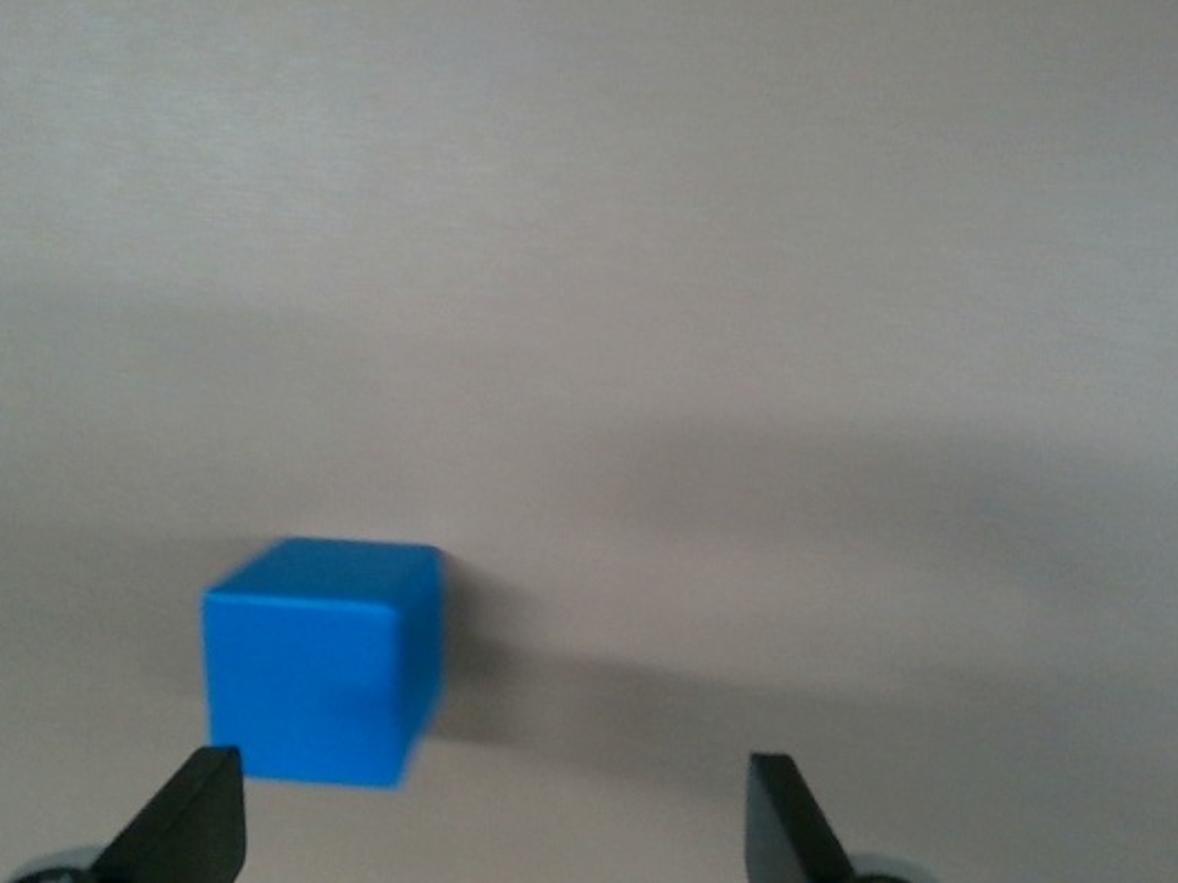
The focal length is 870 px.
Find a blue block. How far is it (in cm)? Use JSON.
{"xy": [322, 661], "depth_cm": 20.8}
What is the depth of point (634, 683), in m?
0.26
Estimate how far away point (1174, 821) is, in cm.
25.5
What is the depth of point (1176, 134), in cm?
22.1
